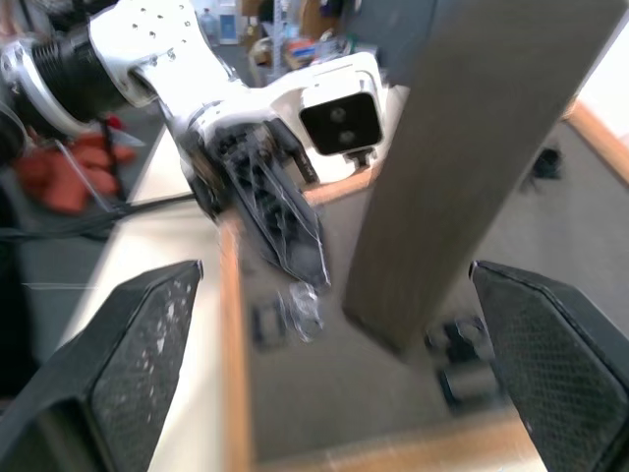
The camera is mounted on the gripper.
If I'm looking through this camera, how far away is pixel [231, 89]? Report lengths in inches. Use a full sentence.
The distance between the lens and pixel [231, 89] is 9.0 in.
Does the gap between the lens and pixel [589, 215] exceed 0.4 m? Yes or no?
no
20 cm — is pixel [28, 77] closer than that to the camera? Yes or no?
no
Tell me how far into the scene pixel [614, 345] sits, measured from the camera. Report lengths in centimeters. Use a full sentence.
The range from the camera to pixel [614, 345] is 6.1 cm.
